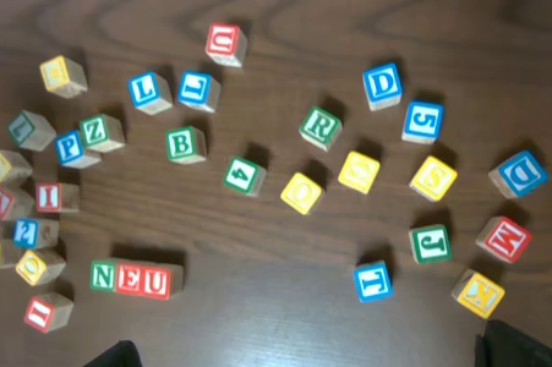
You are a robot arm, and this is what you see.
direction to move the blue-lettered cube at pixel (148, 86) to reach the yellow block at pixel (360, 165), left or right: right
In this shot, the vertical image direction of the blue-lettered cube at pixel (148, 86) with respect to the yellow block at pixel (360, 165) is up.
